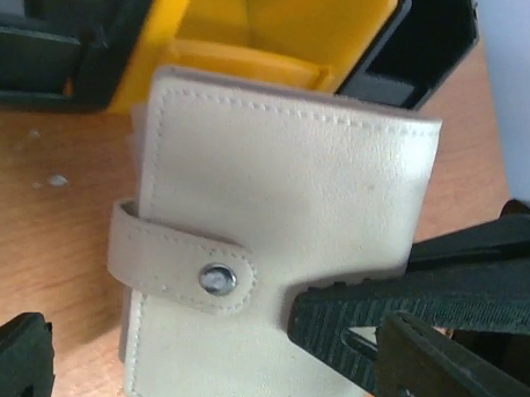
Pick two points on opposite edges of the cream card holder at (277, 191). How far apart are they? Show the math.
Actual span ≈ 7.2 cm
Edges: (113, 219), (361, 278)
Span in the image = √((361 - 113)² + (278 - 219)²) = 255 px
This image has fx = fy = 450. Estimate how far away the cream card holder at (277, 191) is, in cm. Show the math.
Distance from the camera = focal length × actual span / span in the image = 450 × 7.2 / 255 = 12.7 cm
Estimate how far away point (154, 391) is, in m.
0.144
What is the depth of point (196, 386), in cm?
14.2
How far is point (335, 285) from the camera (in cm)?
12.6
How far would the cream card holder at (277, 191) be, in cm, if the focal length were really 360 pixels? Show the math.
Distance from the camera = focal length × actual span / span in the image = 360 × 7.2 / 255 = 10.2 cm
